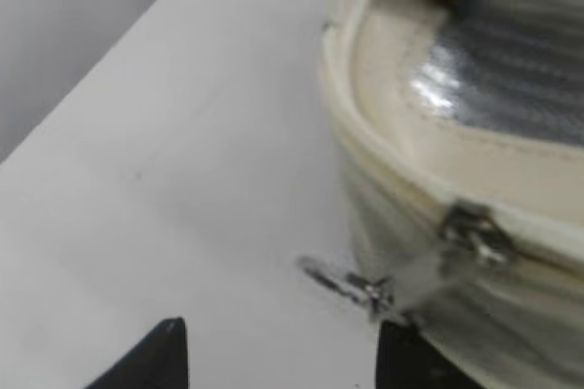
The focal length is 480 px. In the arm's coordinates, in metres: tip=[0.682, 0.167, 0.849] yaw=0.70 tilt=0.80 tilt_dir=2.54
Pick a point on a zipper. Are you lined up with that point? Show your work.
Zipper: at (487, 238)
Where the gripper would land if lowered straight down: (337, 387)
Offset right in the picture ~ 0.046 m
Offset up in the picture ~ 0.015 m
Picture right, in the arm's axes = (cos(yaw), sin(yaw)) = (cos(0.70), sin(0.70)) = (0.765, 0.644)
Picture up, in the arm's axes = (-sin(yaw), cos(yaw)) = (-0.644, 0.765)
Move = offset right * picture right + offset up * picture up = 0.046 * (0.765, 0.644) + 0.015 * (-0.644, 0.765) = (0.026, 0.041) m
Goal = tip + move = (0.682, 0.167) + (0.026, 0.041) = (0.708, 0.208) m
Distance to move = sqrt(0.026**2 + 0.041**2) = 0.049 m
Lined up (within 0.02 m)? 0.049 >= 0.02, so no
